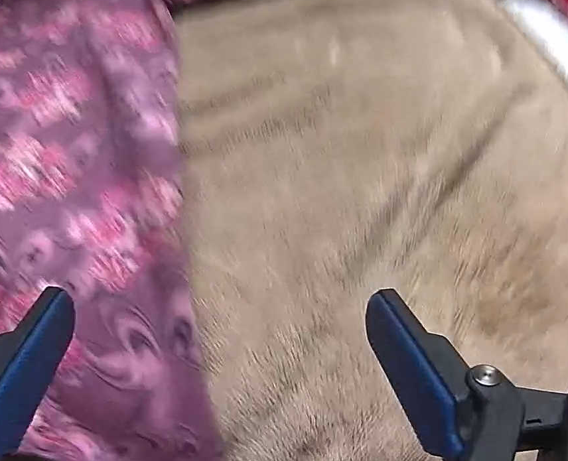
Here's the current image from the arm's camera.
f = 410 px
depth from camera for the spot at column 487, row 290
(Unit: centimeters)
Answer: Maybe 18.1 cm.
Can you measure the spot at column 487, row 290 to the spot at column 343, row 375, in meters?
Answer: Around 0.080 m, point to point.
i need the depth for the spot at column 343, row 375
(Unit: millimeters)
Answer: 173 mm, roughly.
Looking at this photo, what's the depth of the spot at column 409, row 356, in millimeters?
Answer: Roughly 92 mm.
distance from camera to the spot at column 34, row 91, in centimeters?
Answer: Estimated at 23.5 cm.
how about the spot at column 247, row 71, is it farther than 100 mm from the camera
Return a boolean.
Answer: True
